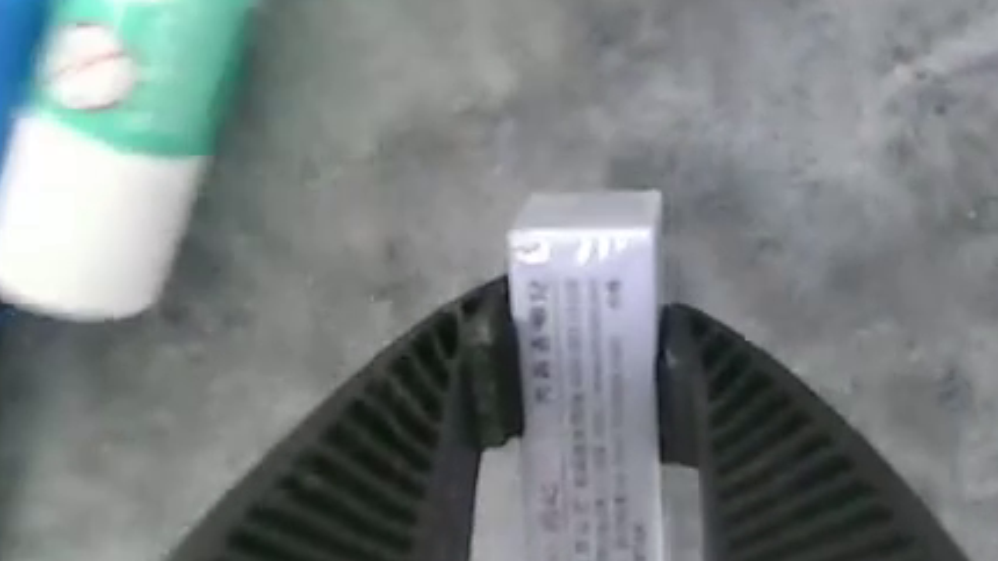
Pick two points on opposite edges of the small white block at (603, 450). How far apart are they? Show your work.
Actual span ~ 1.6 cm
Edges: (522, 452), (657, 450)
Apparent span = sqrt((657 - 522)**2 + (452 - 450)**2) = 135 px
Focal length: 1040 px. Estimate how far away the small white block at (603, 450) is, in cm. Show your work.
Distance = focal length * actual span / apparent span = 1040 * 1.6 / 135 = 12.3 cm
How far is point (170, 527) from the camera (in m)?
0.154
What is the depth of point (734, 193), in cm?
14.7
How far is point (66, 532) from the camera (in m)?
0.152
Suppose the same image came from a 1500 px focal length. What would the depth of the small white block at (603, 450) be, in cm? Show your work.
Distance = focal length * actual span / apparent span = 1500 * 1.6 / 135 = 17.8 cm
